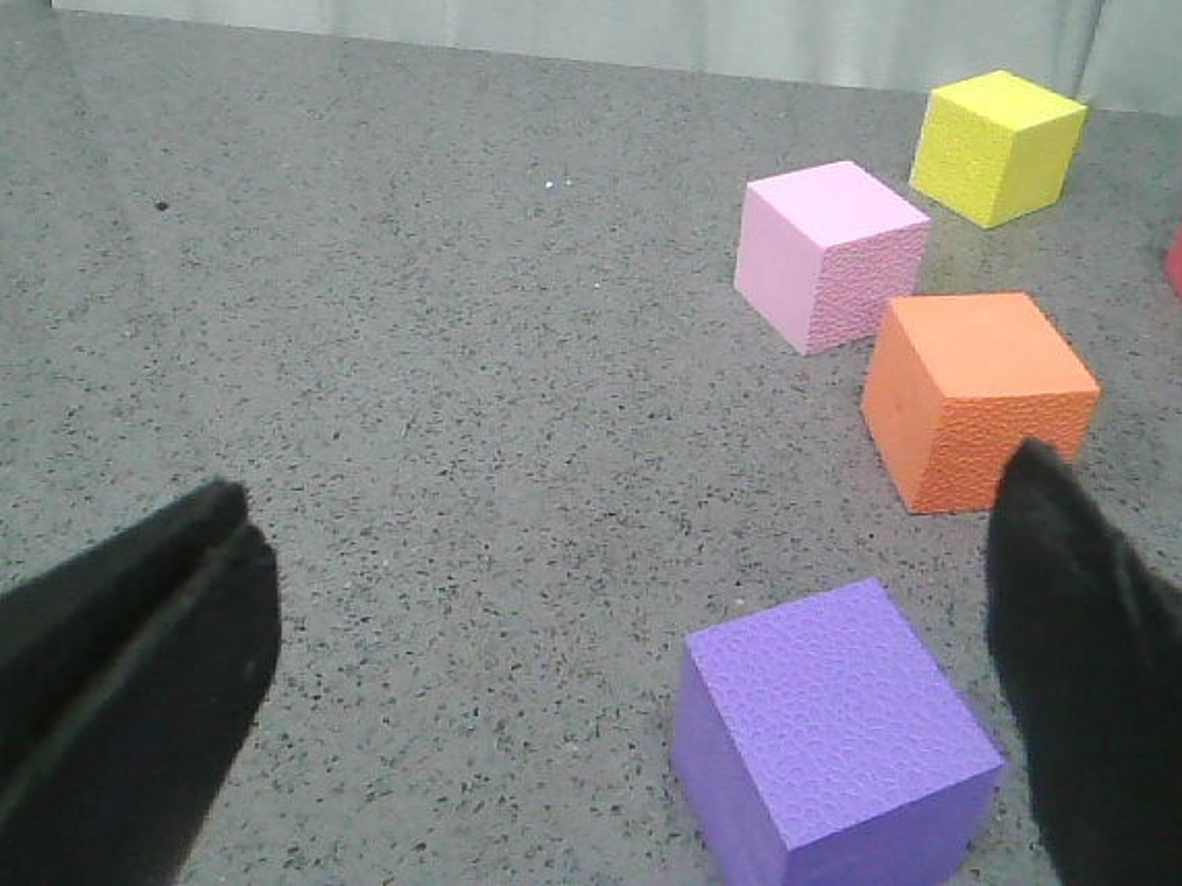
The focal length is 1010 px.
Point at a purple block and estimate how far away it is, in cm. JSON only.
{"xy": [835, 766], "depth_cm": 24.3}
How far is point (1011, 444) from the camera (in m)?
0.373
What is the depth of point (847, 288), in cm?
45.3
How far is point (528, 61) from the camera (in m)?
0.723
